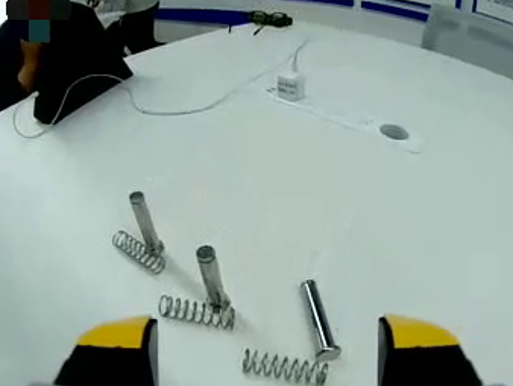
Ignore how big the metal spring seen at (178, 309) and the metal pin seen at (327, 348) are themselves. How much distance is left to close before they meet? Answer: 4.8 centimeters
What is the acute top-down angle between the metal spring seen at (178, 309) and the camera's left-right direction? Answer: 8 deg
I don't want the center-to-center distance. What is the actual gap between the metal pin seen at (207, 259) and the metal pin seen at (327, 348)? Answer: 5.1 centimeters
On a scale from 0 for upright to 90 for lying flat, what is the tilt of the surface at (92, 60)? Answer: 19 deg
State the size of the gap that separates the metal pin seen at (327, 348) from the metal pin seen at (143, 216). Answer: 11.7 centimeters
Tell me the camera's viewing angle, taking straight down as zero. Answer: 50 deg
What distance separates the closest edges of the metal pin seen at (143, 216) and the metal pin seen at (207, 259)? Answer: 6.6 centimeters
